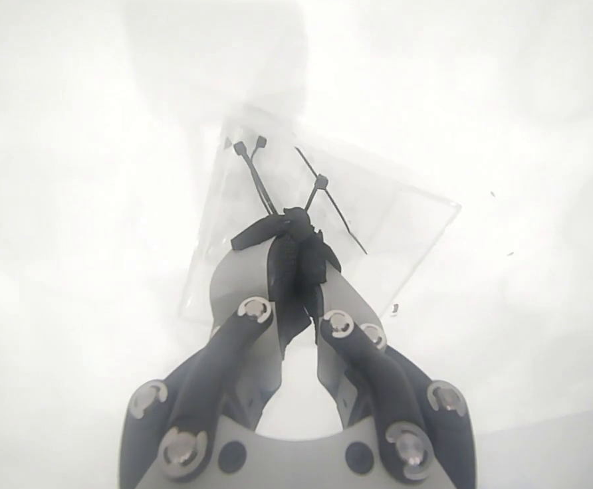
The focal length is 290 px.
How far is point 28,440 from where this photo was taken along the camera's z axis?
0.262 metres

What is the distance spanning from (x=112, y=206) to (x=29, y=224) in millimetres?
47

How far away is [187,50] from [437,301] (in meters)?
0.199

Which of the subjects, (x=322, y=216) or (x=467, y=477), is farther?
(x=322, y=216)

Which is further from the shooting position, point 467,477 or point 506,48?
point 506,48

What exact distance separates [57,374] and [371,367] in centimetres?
24.9

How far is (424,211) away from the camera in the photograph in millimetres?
164

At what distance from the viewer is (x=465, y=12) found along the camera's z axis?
119mm

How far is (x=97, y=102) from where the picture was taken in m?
0.131

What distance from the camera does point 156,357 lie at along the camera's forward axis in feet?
0.706

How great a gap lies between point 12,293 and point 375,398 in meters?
0.220

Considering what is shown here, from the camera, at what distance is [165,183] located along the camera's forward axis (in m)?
0.151

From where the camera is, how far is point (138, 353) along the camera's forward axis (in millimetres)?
212

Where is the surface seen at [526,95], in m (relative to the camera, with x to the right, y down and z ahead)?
(0.106, -0.069, 0.136)

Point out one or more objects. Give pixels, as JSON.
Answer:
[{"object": "clear tray", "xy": [417, 230]}]

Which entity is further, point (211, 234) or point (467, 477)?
point (211, 234)

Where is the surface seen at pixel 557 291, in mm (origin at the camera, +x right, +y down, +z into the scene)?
(179, 32, 199)

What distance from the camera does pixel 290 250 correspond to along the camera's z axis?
0.118 metres
